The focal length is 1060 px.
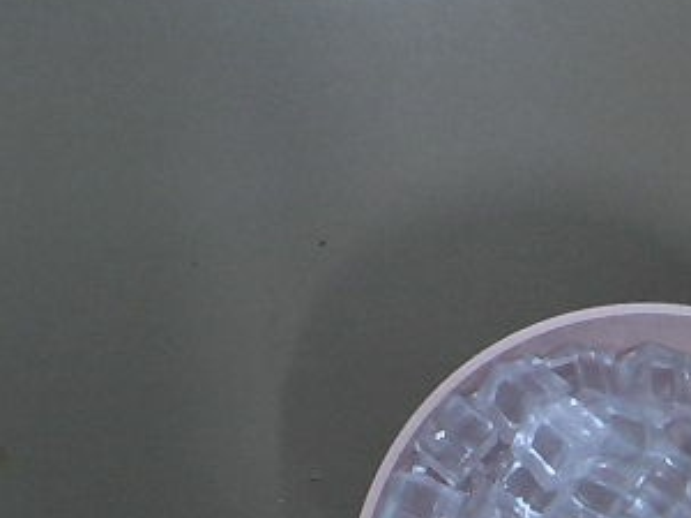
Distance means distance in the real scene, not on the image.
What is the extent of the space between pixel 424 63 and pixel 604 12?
0.081 m

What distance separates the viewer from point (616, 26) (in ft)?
1.523

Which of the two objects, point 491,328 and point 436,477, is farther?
point 491,328

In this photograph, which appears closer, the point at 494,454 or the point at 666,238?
the point at 494,454

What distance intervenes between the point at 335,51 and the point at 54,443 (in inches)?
8.01

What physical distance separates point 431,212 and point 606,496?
131 mm

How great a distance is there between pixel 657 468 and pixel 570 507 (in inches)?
1.38

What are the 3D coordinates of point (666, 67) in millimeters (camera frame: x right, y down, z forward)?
(137, -82, 463)

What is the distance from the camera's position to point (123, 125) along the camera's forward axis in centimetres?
45.4

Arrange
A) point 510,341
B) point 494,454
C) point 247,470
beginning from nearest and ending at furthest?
point 510,341
point 494,454
point 247,470

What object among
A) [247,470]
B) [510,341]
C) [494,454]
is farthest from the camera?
[247,470]

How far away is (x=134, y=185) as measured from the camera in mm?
452

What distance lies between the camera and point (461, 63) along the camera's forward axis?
0.461 metres

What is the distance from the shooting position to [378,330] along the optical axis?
1.474 feet

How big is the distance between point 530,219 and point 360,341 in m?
0.088

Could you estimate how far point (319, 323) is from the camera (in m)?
0.449

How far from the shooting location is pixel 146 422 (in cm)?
44.3

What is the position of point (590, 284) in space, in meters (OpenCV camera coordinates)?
(0.101, 0.010, 0.454)

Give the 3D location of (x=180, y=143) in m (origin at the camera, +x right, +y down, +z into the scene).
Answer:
(-0.071, -0.050, 0.454)

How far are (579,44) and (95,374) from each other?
0.249 m

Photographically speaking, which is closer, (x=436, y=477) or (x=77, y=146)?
(x=436, y=477)

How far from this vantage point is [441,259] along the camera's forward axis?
1.486ft

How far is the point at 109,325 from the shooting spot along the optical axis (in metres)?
0.446
